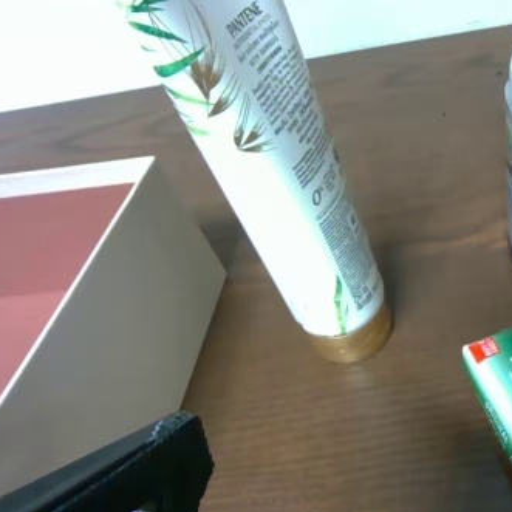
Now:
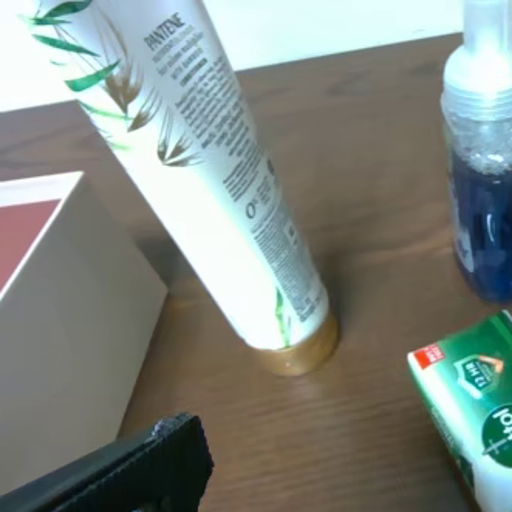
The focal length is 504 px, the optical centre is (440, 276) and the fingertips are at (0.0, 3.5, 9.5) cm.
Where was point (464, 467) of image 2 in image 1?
out of view
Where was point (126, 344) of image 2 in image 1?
[188, 325]
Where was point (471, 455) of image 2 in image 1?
out of view
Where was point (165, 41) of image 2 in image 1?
[245, 29]
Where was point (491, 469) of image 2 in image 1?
out of view
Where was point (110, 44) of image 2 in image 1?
[197, 30]
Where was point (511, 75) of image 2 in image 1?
out of view
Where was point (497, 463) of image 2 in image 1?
out of view
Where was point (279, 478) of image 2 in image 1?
[330, 463]
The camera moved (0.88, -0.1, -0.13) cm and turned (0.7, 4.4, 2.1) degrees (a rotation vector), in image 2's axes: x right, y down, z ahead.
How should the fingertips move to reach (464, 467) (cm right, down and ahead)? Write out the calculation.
In image 1: out of view, so can't triangulate
Estimated depth ~ 20.7 cm
Right of the camera = (x - centre x) * depth / focal length = (464 - 440) * 20.7 / 504 = 1.0 cm
Down from the camera = (y - centre y) * depth / focal length = (467 - 276) * 20.7 / 504 = 7.8 cm
From the fingertips = (right, down, depth) - fingertips = (1.0, 7.8, 20.7) - (0.0, 3.5, 9.5) = (1.0, 4.3, 11.2) cm
Would the fingertips close on that exact spot? no
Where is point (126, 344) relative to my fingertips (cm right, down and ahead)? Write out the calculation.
In image 1: (188, 325)
Lens distortion: small, but there's too little parallax to triangulate reliably
Estimated depth ~ 27.1 cm
Right of the camera ~ -17.1 cm
Down from the camera ~ 3.7 cm
From the fingertips = (right, down, depth) - fingertips = (-17.1, 3.7, 27.1) - (0.0, 3.5, 9.5) = (-17.1, 0.2, 17.6) cm
Would the fingertips close on that exact spot? no
